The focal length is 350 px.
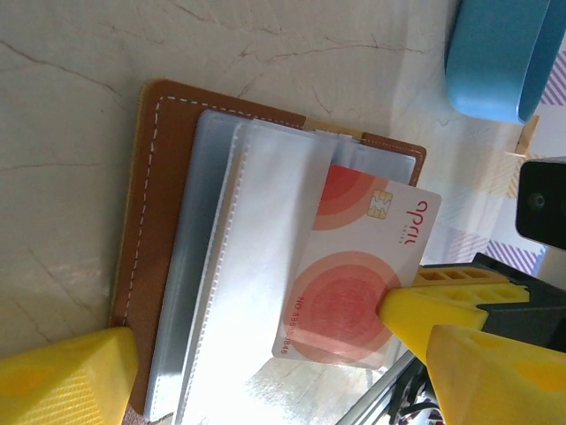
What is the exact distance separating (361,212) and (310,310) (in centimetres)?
4.5

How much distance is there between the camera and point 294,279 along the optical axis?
137 mm

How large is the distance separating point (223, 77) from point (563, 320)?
0.172 m

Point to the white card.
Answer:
(354, 283)

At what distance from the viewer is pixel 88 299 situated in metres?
0.085

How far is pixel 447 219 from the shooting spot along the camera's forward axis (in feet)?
1.109

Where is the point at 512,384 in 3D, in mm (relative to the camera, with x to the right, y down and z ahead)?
(42, 30, 61)

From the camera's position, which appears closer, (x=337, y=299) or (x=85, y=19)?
(x=85, y=19)

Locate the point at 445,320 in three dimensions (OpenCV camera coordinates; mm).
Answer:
(67, 42, 137)

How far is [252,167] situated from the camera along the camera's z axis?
0.090 meters

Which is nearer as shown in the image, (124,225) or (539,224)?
(124,225)

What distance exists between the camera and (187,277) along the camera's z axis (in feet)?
0.308

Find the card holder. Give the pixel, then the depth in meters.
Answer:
(151, 222), 0.084 meters

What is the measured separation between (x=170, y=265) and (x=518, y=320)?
135 millimetres

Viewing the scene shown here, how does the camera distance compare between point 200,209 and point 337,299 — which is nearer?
point 200,209

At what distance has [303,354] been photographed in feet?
0.489

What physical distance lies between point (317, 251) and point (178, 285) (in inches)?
2.43

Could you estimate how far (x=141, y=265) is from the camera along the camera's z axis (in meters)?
0.087

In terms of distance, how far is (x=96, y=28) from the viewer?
68 millimetres
